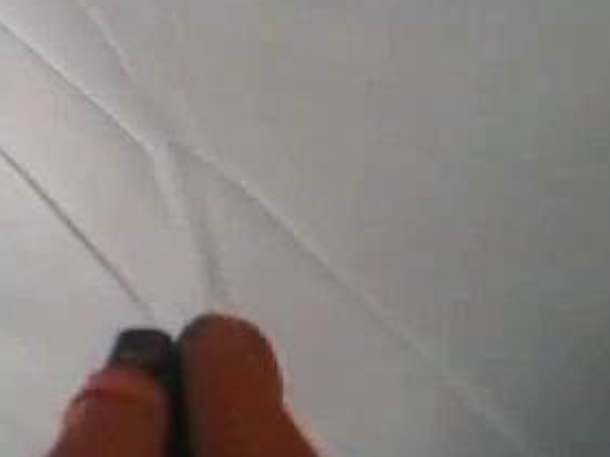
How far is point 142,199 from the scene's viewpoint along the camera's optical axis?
2.294 feet

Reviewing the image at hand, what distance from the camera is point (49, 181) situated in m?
0.690

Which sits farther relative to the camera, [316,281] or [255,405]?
[316,281]

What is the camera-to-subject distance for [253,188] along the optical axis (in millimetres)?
702

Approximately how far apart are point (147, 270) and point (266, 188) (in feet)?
0.321

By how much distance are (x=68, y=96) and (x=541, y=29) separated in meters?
0.301

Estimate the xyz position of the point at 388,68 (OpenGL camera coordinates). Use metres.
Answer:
(0.053, 0.101, -0.683)

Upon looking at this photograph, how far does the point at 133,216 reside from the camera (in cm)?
70.2

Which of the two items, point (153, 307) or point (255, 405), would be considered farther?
point (153, 307)

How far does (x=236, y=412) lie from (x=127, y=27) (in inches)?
23.52

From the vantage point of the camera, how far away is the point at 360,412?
752mm

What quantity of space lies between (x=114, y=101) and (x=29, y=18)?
0.249 ft

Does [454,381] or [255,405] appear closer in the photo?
[255,405]

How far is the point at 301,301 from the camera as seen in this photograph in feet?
2.386

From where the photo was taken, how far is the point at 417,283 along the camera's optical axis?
727 mm

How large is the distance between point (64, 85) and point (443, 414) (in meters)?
0.335

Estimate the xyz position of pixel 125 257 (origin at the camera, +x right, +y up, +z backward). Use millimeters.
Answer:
(-119, -20, -709)

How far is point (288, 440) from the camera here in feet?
0.307

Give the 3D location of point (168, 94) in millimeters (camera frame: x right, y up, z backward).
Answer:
(-87, 86, -681)

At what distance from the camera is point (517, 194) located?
0.713 metres
